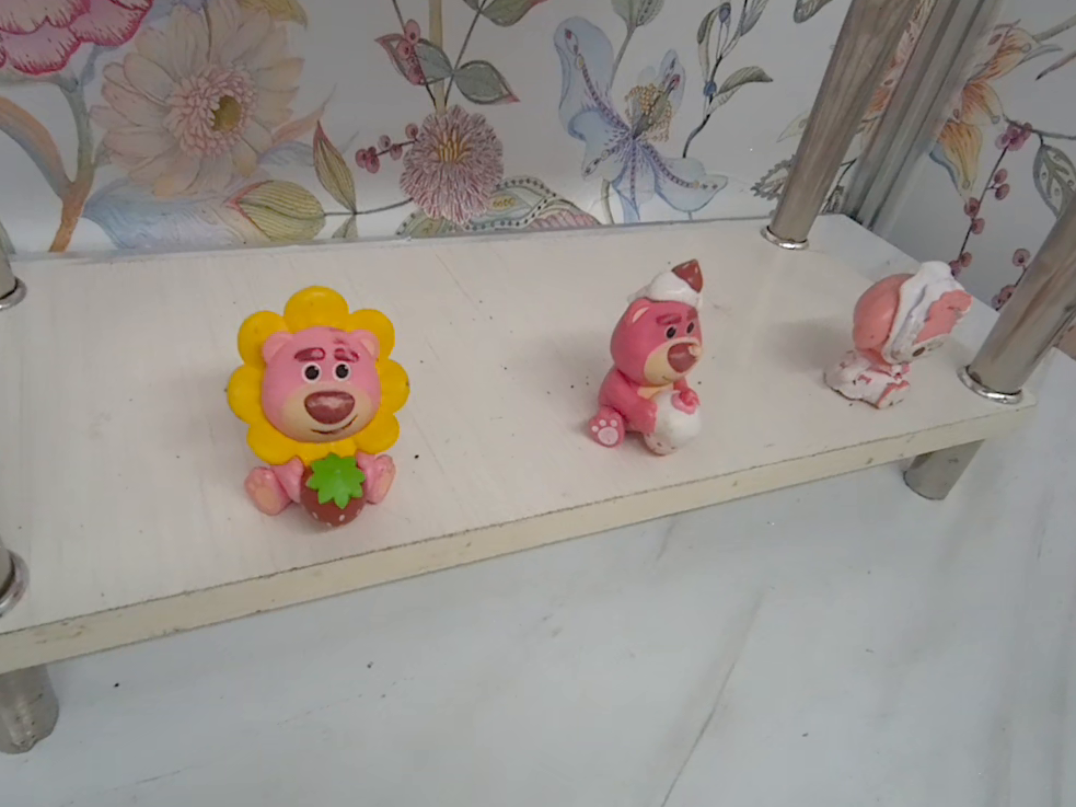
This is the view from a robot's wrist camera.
Query: Let me know whether the round pink-and-white toy at 894,327 exceeds 7 centimetres in width.
A) No B) Yes
Result: A)
Query: Not the pixel distance, the real one: how far is the yellow-maned toy at 320,410 from the round pink-and-white toy at 894,327?
A) 43.8 centimetres B) 25.4 centimetres
Result: B)
Query: What's the distance from my viewpoint to the round pink-and-white toy at 894,327?
A) 32.0 centimetres B) 68.3 centimetres
Result: A)
Query: Farther one, the dark pink bear or the yellow-maned toy at 320,410?
A) the yellow-maned toy B) the dark pink bear
Result: B)
